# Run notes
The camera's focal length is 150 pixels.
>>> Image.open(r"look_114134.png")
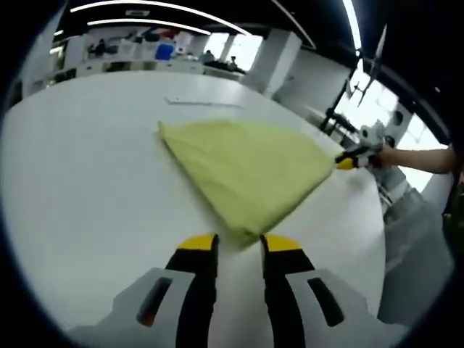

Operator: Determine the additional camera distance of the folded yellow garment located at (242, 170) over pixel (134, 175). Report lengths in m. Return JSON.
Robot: {"value_m": 0.068}
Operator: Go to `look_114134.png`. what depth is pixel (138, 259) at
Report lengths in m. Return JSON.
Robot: {"value_m": 0.082}
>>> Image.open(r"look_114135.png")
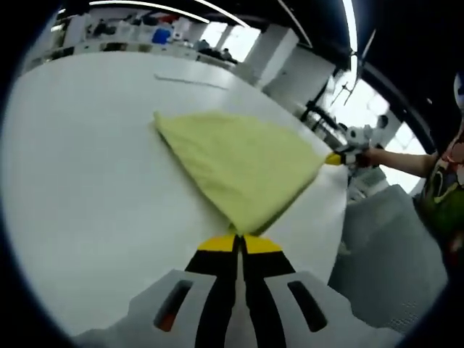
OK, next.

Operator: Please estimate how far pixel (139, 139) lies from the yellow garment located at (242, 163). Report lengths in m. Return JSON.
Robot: {"value_m": 0.139}
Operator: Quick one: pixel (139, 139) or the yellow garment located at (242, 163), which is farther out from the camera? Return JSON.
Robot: {"value": "yellow garment located at (242, 163)"}
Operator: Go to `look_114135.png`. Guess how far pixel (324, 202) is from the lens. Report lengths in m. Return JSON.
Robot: {"value_m": 0.267}
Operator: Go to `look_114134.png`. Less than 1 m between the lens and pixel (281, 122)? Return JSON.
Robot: {"value": true}
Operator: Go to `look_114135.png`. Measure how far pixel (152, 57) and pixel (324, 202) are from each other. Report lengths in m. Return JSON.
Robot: {"value_m": 0.956}
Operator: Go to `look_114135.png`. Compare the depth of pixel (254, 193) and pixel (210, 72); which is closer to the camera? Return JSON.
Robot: {"value": "pixel (254, 193)"}
